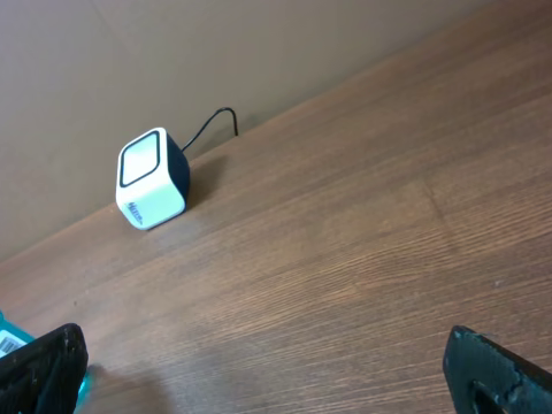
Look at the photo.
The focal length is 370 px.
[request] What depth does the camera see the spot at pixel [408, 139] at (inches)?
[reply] It's 15.0 in away.
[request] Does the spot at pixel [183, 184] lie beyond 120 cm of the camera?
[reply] no
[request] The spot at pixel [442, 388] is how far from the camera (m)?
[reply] The spot at pixel [442, 388] sits about 0.204 m away.
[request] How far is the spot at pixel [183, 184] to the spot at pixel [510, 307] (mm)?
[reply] Best guess: 410 mm.
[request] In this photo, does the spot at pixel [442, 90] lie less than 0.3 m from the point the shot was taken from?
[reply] no
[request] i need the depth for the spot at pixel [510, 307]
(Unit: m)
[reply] 0.217 m or so.
